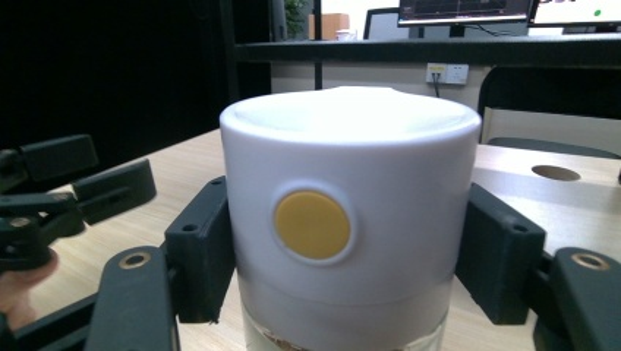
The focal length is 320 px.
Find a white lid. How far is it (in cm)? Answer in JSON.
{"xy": [350, 176], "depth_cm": 5.7}
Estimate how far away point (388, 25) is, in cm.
221.6
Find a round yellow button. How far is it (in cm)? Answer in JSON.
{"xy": [312, 224], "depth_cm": 6.1}
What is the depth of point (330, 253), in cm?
6.2
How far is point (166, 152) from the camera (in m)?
0.59
